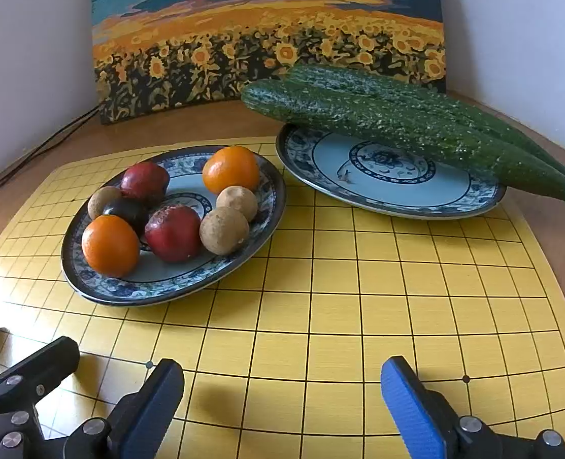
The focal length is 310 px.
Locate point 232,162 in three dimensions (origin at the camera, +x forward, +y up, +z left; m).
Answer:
(0.184, 0.041, 0.030)

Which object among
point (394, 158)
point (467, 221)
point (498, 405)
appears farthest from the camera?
point (394, 158)

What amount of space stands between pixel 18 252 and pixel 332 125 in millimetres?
277

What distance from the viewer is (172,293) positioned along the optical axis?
0.437 feet

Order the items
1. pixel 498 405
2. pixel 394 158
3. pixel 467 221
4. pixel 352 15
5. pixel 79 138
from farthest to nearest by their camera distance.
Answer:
pixel 79 138 > pixel 352 15 > pixel 394 158 > pixel 467 221 > pixel 498 405

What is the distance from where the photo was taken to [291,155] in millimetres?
223

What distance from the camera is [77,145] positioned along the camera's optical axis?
1.191ft

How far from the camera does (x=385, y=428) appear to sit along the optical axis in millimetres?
98

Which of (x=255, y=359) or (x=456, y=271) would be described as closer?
(x=255, y=359)

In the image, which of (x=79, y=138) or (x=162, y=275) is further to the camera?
(x=79, y=138)

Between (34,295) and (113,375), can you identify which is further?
(34,295)

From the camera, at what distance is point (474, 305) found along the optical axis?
0.136 metres

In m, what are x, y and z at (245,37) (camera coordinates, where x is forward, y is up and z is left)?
(0.355, 0.257, 0.047)

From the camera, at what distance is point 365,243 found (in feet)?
0.565

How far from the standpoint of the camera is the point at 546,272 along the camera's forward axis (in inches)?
5.77

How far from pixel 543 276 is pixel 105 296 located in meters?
0.257

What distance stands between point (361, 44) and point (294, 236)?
32.4cm

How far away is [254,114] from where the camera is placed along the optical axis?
34.0 centimetres

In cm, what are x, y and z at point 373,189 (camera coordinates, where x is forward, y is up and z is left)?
(20.0, 2.8, -6.0)

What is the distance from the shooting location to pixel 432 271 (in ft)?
0.507

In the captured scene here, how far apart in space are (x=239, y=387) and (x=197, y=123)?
0.996 ft

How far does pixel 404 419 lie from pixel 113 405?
0.397ft

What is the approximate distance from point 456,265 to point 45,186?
390 mm
